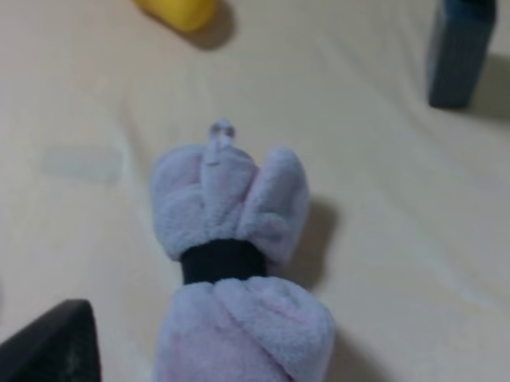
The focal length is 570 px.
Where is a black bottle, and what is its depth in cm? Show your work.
Position in the image: (466, 13)
Edge pixels: (435, 24), (491, 34)
Size in pixels = √((491 - 435)² + (34 - 24)²) = 57 px
Physical size ≈ 4.2 cm
Distance from the camera = focal length · physical size / size in pixels = 570 · 4.2 / 57 = 42.0 cm
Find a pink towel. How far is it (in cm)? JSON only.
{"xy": [245, 346], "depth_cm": 32.1}
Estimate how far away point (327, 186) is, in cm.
44.4
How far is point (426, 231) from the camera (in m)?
0.422
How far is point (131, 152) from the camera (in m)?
0.468
